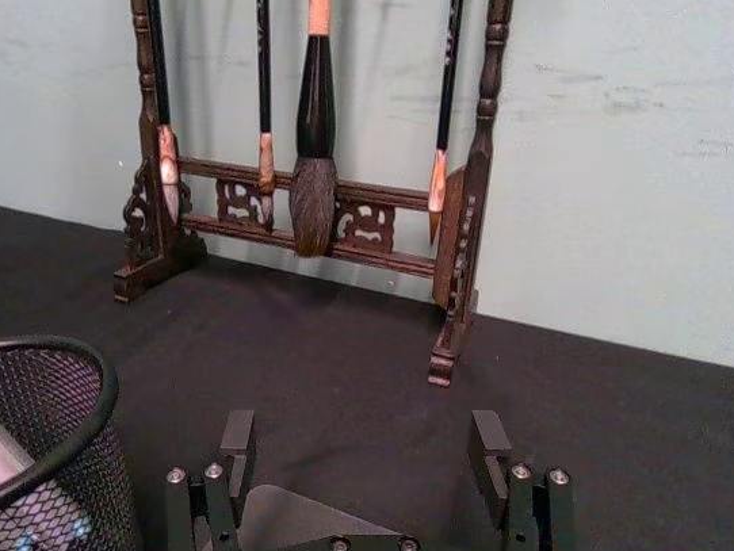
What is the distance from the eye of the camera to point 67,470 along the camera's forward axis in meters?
0.143

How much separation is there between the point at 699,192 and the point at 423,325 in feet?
0.634

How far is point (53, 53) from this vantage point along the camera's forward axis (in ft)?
1.593

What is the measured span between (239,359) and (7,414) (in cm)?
16.1

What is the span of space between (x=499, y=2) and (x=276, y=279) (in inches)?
10.68

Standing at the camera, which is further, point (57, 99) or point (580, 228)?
point (57, 99)

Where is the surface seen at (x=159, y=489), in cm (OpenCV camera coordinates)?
(-9.8, 10.1, 24.8)

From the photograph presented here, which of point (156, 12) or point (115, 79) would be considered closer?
point (156, 12)

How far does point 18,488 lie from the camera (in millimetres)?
126

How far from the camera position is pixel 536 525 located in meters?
0.131

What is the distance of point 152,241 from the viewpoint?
1.387 feet

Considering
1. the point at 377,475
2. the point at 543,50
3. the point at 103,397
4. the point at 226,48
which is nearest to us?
the point at 103,397

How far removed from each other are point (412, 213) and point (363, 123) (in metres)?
0.077

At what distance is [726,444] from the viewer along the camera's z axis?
11.63 inches

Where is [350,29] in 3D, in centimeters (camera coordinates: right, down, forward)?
(-1.2, -17.5, 37.0)

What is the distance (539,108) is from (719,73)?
0.096 metres

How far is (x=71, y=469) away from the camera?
0.144 metres

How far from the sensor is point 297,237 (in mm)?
353

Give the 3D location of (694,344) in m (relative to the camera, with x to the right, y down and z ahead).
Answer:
(0.216, 0.046, 0.365)

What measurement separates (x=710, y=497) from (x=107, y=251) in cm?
48.5

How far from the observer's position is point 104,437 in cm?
16.1

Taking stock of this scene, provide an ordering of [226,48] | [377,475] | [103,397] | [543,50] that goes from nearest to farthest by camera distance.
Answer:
[103,397]
[377,475]
[543,50]
[226,48]

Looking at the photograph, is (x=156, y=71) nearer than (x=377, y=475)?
No
